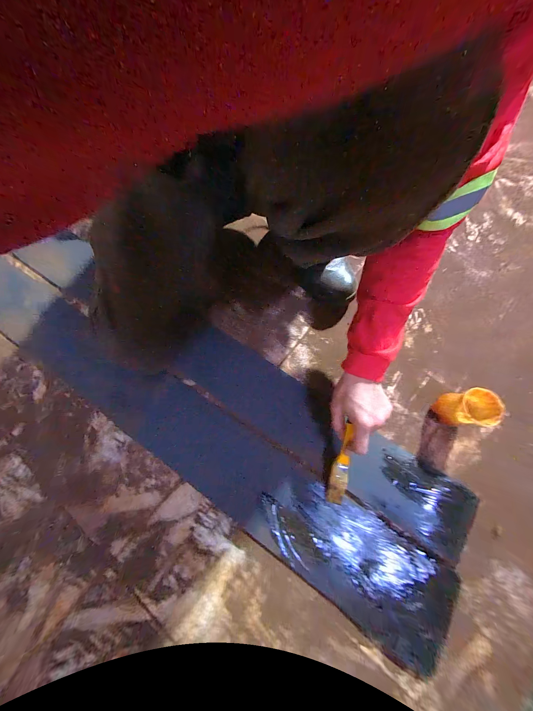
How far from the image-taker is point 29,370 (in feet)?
1.548

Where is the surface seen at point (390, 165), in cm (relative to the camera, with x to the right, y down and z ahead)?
(20.5, -31.4, 39.2)

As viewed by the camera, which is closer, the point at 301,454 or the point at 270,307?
the point at 301,454

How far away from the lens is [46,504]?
1.337ft

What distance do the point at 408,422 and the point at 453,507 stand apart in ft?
0.470

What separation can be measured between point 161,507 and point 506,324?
0.771 metres

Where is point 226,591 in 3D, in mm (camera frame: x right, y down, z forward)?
(-61, 362, 364)

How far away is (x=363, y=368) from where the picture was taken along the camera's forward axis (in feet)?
1.108

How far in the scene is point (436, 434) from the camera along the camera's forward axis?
0.438m

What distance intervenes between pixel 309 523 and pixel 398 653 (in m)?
0.202

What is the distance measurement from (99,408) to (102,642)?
1.128 ft

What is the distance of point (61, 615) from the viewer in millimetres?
354

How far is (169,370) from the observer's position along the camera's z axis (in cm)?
46.6

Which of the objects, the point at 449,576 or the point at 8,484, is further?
the point at 8,484

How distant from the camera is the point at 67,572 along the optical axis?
14.55 inches

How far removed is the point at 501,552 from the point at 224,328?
0.608 m

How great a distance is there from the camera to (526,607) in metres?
0.364

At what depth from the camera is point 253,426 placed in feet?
1.477

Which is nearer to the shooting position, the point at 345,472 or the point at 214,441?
the point at 345,472

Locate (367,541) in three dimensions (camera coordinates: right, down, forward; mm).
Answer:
(164, 302, 386)

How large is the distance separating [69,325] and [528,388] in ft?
2.995
